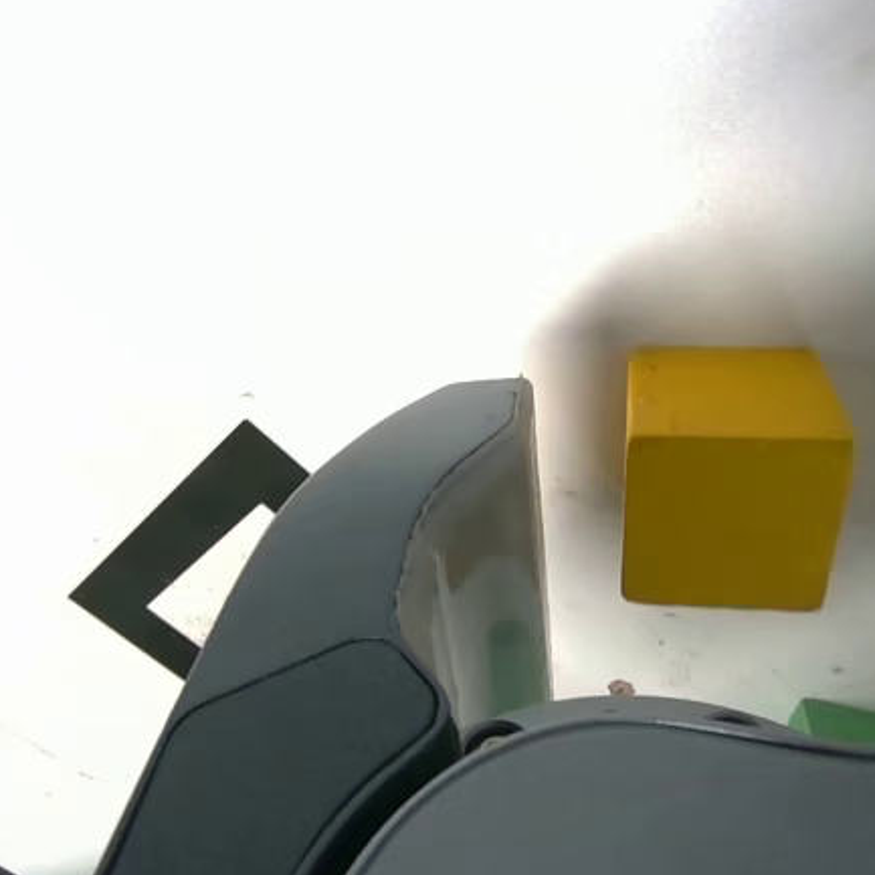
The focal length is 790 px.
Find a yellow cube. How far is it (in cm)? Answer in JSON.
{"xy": [738, 469], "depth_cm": 13.8}
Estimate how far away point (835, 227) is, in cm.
15.7
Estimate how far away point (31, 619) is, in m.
0.248
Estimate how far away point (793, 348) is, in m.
0.171
